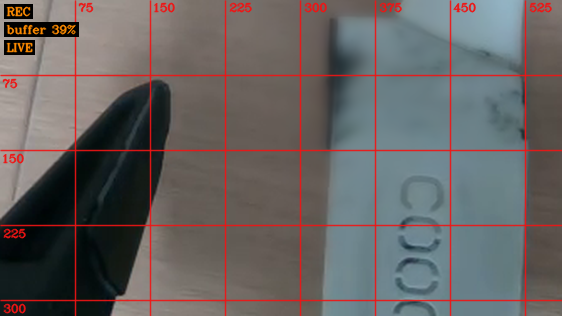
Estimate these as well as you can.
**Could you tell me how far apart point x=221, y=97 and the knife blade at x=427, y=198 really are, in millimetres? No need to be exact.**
57 millimetres.

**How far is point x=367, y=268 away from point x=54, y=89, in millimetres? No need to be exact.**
92 millimetres.

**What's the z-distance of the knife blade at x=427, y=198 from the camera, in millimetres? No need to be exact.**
112 millimetres.

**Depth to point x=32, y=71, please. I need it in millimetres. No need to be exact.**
147 millimetres.

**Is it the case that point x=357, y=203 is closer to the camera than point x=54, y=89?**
Yes.

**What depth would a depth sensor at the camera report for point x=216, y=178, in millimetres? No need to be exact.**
137 millimetres.

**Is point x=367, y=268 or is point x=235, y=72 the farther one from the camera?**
Point x=235, y=72.

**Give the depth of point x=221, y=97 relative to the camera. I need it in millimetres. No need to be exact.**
138 millimetres.

